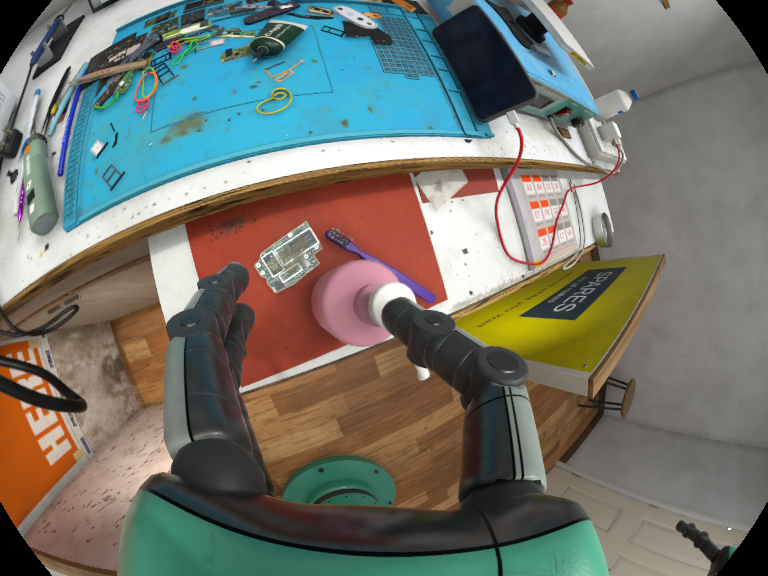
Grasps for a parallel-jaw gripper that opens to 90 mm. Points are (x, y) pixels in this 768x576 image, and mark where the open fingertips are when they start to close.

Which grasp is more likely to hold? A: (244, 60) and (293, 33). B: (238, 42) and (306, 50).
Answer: B

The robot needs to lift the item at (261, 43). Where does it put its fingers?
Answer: [[248, 37], [299, 47]]

